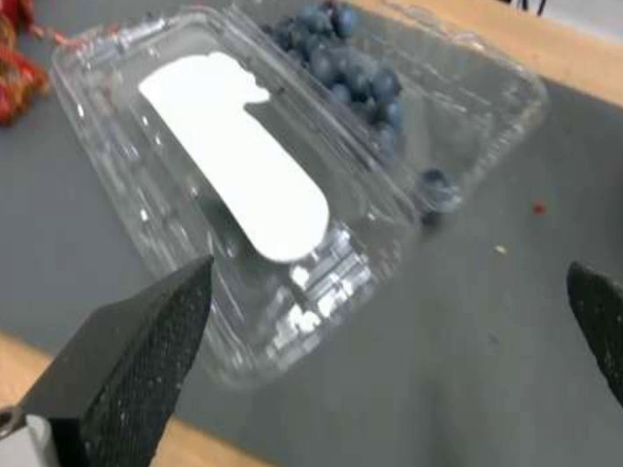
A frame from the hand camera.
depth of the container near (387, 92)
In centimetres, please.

It's about 25.9 centimetres away.

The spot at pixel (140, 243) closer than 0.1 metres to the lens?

No

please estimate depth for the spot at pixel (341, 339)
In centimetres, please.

I'd say 16.8 centimetres.

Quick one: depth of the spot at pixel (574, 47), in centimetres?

I'd estimate 52.5 centimetres.

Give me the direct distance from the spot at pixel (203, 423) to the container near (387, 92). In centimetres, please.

About 18.2 centimetres, straight-line.

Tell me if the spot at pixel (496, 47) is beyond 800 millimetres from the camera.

No

